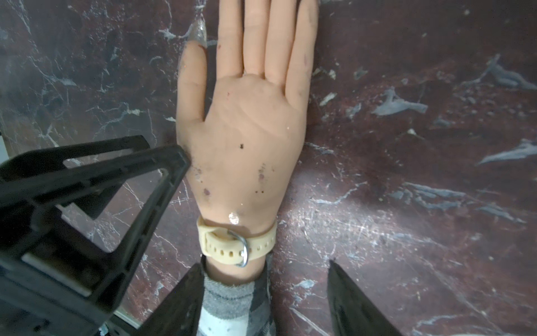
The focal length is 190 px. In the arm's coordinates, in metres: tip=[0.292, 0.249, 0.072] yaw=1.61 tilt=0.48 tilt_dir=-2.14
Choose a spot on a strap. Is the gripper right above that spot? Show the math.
Strap: pixel (221, 245)
Spot straight below the gripper: (296, 218)
Error right in the image ~ -0.033 m
Error up in the image ~ 0.001 m
Image right, in the arm's axes = (cos(yaw), sin(yaw)) = (cos(1.61), sin(1.61)) = (-0.039, 0.999)
Image up, in the arm's axes = (-sin(yaw), cos(yaw)) = (-0.999, -0.039)
Move = error right * image right + error up * image up = -0.033 * (-0.039, 0.999) + 0.001 * (-0.999, -0.039) = (0.000, -0.033) m
Target = tip + move = (0.292, 0.249) + (0.000, -0.033) = (0.292, 0.216) m
Distance to move = sqrt(0.000**2 + (-0.033)**2) = 0.033 m
Lined up (within 0.02 m)? 0.033 >= 0.02, so no
